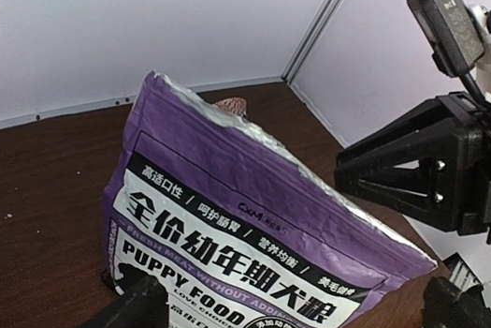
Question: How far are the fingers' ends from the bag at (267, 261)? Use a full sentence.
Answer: Right now, the bag is 5.8 in from the gripper tips.

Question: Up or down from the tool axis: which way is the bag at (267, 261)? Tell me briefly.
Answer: Move down.

